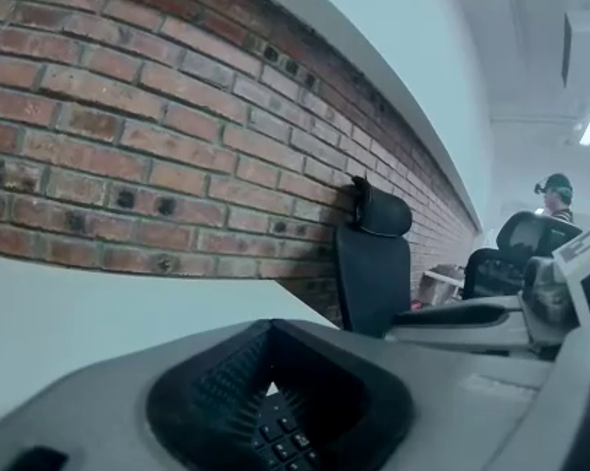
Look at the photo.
Query: closer to camera: the spot at column 212, row 97 or the spot at column 64, row 171?
Result: spot at column 64, row 171
Query: Tell me how far into the scene the spot at column 306, row 86 sits, measured from the camera. Give it in centimetres. Digits only.
Result: 50.9
Query: Based on this photo, what's the distance between the spot at column 306, row 86 and the spot at column 266, row 360, in centimetres? Digits only.
Result: 61.4
Query: Give the depth of the spot at column 326, row 248 relative to the camera. Give it in centimetres. Digits only.
Result: 71.2
Query: what depth is the spot at column 321, row 142 at
Give it in centimetres. Digits only.
Result: 58.9
Query: What depth does the camera see the spot at column 157, row 183 at, in centimetres? Digits only.
Result: 35.3
